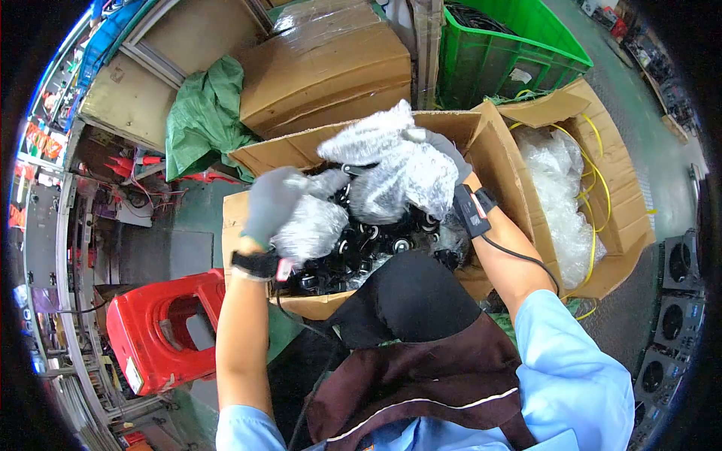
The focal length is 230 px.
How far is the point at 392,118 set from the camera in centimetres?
29.2

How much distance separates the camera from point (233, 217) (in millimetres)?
537

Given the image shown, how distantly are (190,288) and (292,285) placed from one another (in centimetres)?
40.6

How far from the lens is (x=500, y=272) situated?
0.28 m

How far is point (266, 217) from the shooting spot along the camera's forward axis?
29.7 centimetres

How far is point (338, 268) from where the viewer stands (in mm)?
521

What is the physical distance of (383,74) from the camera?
0.42 m

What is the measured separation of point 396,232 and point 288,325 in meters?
0.50

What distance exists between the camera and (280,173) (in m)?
0.31

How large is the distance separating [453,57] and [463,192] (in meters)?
0.48

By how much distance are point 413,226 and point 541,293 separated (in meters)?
0.37

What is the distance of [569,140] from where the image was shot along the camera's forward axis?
1.316ft

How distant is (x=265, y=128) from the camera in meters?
0.47

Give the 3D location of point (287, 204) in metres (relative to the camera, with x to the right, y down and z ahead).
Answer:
(-0.107, -0.040, 0.318)

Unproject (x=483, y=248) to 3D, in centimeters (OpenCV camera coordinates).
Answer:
(17.6, 2.3, 30.1)

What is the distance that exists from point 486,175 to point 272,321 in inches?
31.59

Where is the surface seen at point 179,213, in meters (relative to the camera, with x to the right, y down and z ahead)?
(-0.930, -0.097, 0.908)

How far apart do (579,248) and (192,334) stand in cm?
142.2
